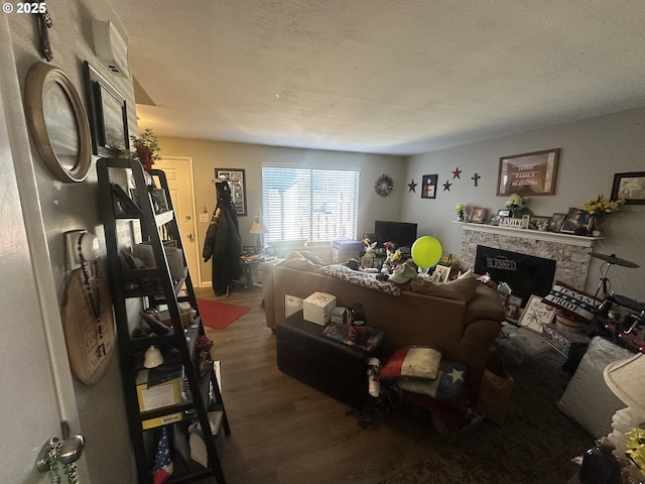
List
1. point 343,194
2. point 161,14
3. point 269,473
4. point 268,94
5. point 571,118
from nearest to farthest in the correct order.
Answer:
point 161,14 < point 269,473 < point 268,94 < point 571,118 < point 343,194

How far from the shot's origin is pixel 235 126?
2963 mm

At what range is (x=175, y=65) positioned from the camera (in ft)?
5.16

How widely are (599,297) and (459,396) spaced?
7.69ft

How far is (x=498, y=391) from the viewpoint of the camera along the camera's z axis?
1590 mm

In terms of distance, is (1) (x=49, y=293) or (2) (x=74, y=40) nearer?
(1) (x=49, y=293)

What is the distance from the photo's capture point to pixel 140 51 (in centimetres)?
143

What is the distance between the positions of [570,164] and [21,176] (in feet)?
13.5

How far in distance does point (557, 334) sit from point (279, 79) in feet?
11.6

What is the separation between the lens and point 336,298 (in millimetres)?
2203

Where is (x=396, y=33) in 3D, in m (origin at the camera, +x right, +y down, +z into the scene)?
(0.38, -1.06, 1.25)

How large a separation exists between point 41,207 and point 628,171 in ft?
13.3

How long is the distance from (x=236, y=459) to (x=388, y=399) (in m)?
1.04

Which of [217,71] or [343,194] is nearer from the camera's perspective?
[217,71]

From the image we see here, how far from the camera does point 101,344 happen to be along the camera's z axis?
0.87 m

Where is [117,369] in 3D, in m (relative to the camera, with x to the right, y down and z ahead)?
(-0.85, 0.53, 1.01)

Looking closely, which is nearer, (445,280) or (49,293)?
(49,293)

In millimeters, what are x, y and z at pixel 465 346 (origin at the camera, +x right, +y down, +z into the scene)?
(968, 708, 1659)

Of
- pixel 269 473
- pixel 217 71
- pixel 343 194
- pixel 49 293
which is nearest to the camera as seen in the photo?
pixel 49 293

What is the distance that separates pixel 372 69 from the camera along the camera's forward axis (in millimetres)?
1593

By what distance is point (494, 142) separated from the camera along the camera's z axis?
3461mm

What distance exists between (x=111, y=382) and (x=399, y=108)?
2746 mm

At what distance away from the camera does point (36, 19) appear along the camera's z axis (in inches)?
25.3
